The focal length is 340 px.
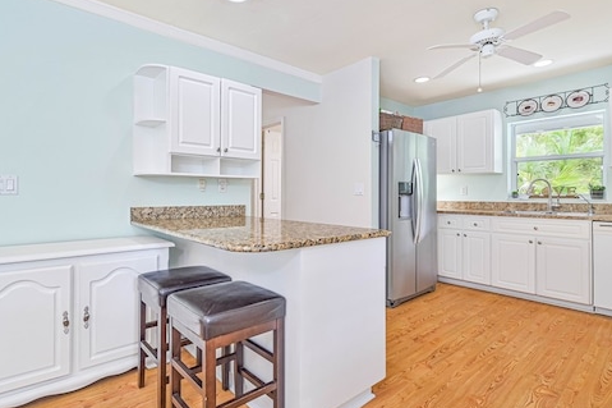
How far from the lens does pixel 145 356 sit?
197cm

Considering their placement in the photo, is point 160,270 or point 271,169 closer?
point 160,270

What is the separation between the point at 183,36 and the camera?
272 centimetres

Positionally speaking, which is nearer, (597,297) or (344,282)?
(344,282)

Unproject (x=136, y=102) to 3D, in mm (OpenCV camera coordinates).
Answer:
(-1233, -731, 2447)

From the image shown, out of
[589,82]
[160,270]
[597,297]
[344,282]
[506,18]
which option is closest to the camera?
[344,282]

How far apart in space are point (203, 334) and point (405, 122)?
133 inches

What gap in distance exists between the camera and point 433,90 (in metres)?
4.40

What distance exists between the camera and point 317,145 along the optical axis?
389 centimetres

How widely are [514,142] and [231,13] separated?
373cm

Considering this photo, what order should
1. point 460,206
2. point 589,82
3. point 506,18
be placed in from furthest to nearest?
point 460,206 → point 589,82 → point 506,18

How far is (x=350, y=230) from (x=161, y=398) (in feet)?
4.16

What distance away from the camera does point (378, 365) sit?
1878 millimetres

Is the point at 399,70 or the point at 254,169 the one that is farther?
the point at 399,70

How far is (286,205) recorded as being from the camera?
4.34 metres

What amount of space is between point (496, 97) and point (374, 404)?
163 inches

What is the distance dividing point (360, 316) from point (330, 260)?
0.40 m

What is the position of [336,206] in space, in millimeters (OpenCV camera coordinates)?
(329, 29, 3694)

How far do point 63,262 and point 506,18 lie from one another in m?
3.38

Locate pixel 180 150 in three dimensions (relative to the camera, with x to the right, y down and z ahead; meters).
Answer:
(-0.87, -0.37, 2.34)

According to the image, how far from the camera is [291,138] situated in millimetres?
4214

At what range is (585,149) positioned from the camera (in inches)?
151

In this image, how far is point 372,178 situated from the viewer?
337 cm
